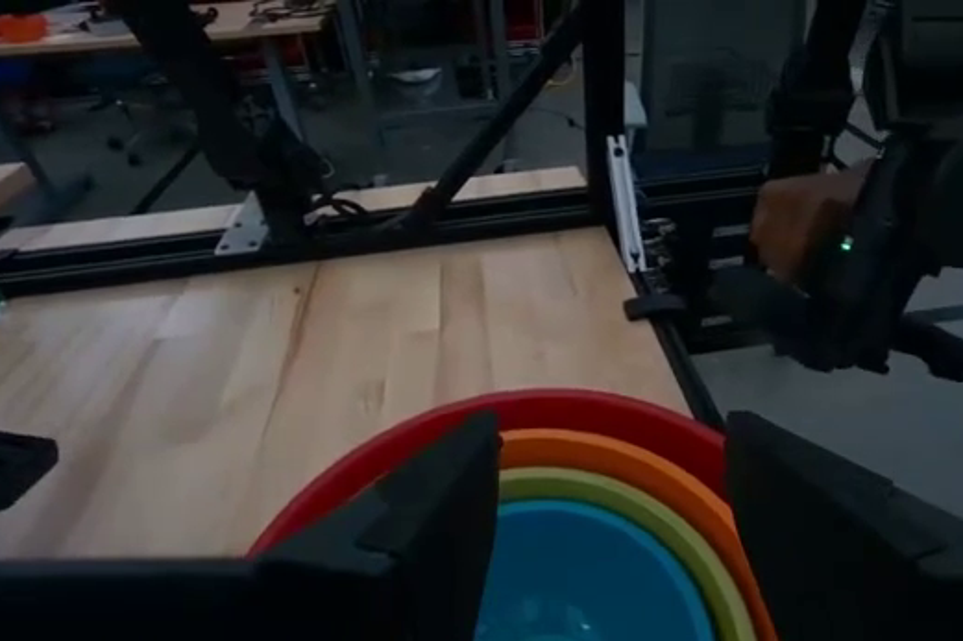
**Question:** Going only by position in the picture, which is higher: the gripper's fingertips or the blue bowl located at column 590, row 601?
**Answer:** The gripper's fingertips.

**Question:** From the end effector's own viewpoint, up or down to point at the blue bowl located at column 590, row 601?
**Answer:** Down.

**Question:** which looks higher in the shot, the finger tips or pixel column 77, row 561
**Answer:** The finger tips.

